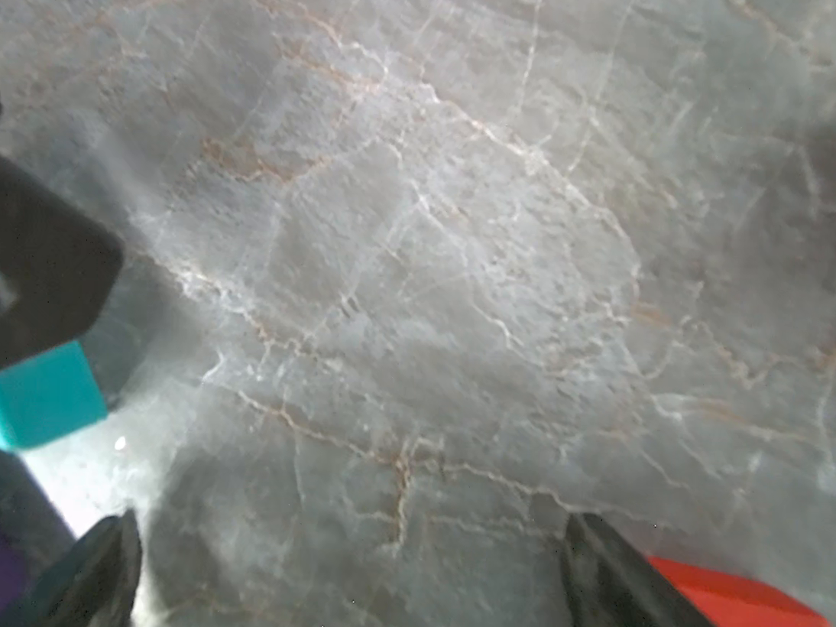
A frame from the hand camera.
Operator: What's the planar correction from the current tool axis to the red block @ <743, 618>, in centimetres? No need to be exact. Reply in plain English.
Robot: Shift 7 cm to the right and 0 cm down.
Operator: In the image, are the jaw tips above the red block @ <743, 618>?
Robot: Yes.
